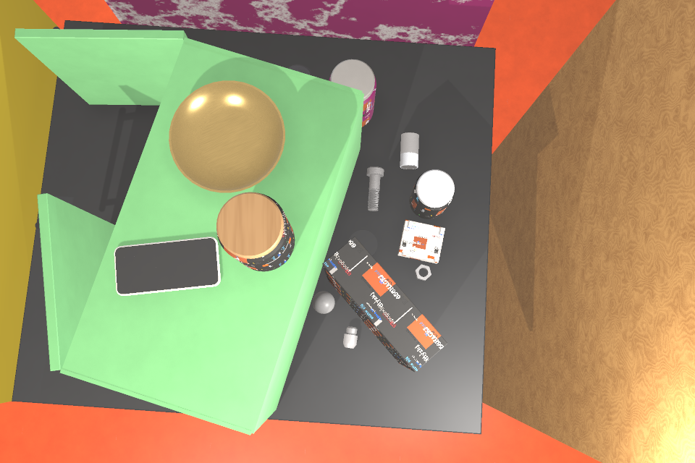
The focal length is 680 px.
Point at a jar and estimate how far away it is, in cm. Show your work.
Pixel: (431, 194)
Edge pixels: (414, 185), (449, 203)
Apparent span = sqrt((449 - 414)^2 + (203 - 185)^2) = 39 px
Actual span ≈ 6.5 cm
Distance from the camera = focal length * actual span / apparent span = 680 * 6.5 / 39 = 113.3 cm
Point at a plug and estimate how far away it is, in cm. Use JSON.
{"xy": [350, 337], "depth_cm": 118.2}
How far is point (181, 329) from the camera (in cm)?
91.8
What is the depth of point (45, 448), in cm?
208.1
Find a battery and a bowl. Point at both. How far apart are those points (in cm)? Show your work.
Battery: at (409, 150), depth ≈ 122.3 cm
Bowl: at (226, 136), depth ≈ 95.5 cm
Difference in the image plane ≈ 28.2 cm
Depth difference = 122.3 - 95.5 = 26.8 cm
Distance = sqrt(difference in the image plane^2 + depth difference^2) = sqrt(28.2^2 + 26.8^2) = 38.9 cm
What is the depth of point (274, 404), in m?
1.11
